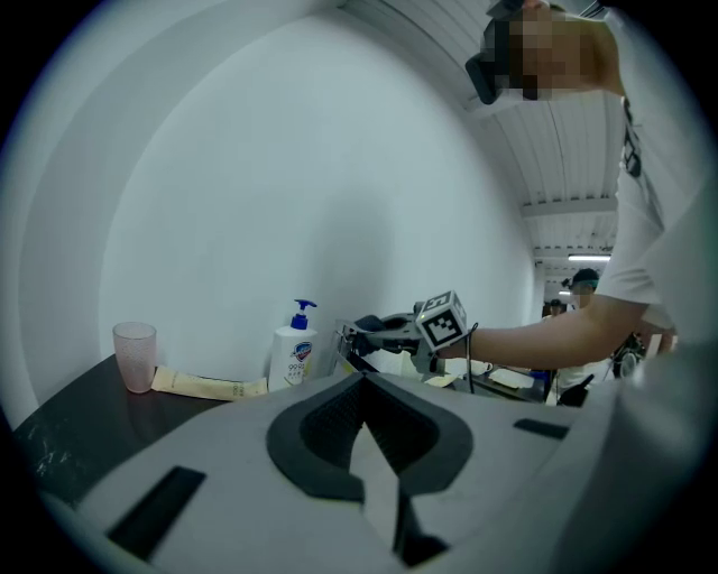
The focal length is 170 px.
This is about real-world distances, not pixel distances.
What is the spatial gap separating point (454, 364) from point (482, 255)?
67.9 cm

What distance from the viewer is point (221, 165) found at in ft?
0.82

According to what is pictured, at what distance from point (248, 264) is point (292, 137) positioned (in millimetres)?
332

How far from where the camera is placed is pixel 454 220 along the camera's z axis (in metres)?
0.71

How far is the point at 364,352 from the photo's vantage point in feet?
1.11

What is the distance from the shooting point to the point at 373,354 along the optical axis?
481 millimetres

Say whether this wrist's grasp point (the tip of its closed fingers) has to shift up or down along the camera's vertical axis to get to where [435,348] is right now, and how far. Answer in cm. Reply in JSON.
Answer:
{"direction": "down", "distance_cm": 4.7}

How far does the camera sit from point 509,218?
4.620 feet

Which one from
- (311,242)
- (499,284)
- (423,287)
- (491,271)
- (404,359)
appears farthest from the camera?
(499,284)

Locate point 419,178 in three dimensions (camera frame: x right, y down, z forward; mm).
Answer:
(224, -419, 567)

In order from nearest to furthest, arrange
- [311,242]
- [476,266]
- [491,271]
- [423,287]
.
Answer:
[311,242], [423,287], [476,266], [491,271]

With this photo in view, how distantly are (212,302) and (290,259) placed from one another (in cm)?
18.3

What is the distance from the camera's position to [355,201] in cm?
42.8

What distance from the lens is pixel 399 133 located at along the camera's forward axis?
51.2 cm

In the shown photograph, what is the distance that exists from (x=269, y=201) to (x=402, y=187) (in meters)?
0.42

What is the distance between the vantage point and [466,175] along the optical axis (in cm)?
80.5

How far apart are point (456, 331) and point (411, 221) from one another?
16.71 inches

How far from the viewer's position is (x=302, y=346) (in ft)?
0.96

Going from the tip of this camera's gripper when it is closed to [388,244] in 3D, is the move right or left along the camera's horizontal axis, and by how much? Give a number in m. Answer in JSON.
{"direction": "right", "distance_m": 0.076}

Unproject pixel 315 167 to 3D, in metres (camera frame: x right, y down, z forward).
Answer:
(-0.111, -0.299, 0.363)

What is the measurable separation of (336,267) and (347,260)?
3.6 centimetres

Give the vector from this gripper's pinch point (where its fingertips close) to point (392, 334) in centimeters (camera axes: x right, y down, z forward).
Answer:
(5.1, 3.5, 19.8)

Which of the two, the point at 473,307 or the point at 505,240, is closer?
the point at 473,307

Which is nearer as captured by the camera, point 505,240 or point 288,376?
point 288,376

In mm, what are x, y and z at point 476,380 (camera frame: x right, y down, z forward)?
(695, 562, 828)

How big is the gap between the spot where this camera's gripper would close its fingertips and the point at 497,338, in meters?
0.28

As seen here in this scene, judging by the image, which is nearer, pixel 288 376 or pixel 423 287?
pixel 288 376
